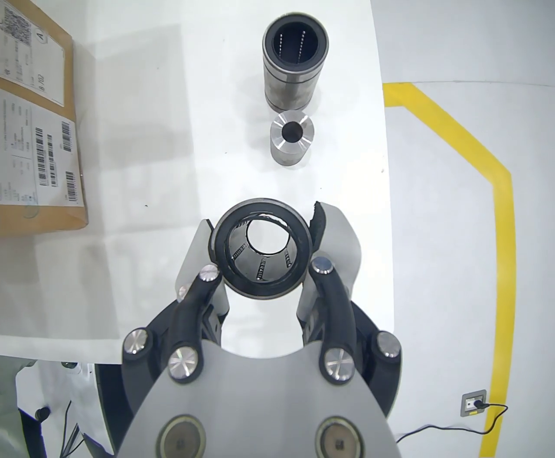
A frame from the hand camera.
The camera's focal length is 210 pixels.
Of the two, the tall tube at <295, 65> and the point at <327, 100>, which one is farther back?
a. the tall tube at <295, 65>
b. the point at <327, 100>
b
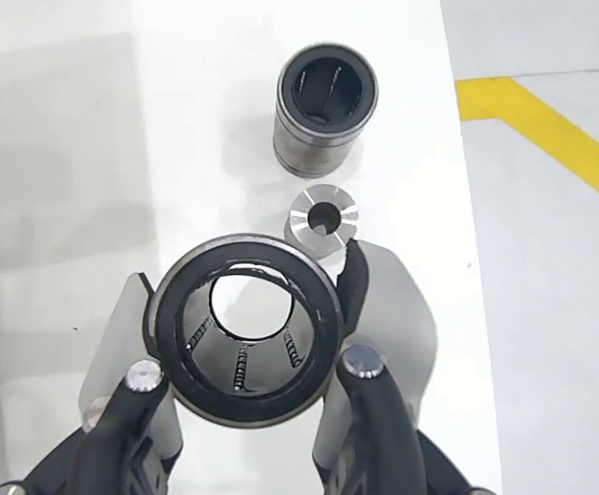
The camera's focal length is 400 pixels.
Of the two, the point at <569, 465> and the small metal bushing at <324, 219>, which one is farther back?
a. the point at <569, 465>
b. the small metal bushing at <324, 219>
a
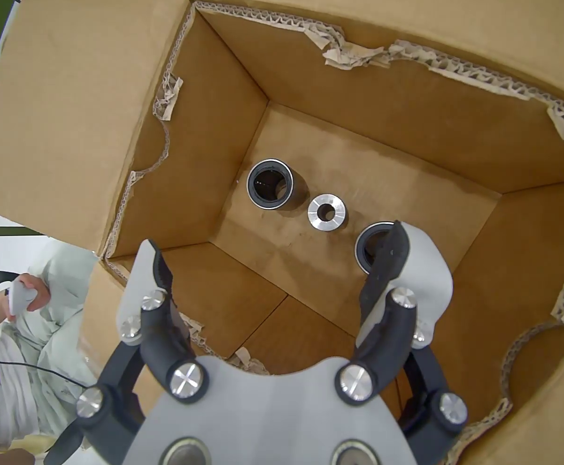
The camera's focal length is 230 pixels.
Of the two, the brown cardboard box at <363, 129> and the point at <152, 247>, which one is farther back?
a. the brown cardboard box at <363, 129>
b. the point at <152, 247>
a
